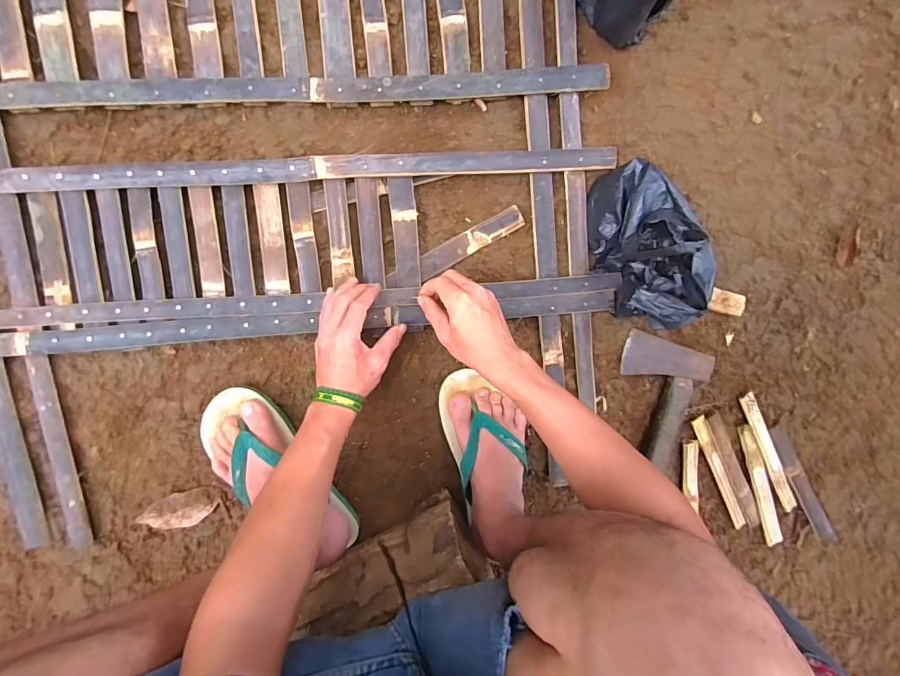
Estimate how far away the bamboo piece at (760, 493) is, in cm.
66.7
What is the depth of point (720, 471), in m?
0.654
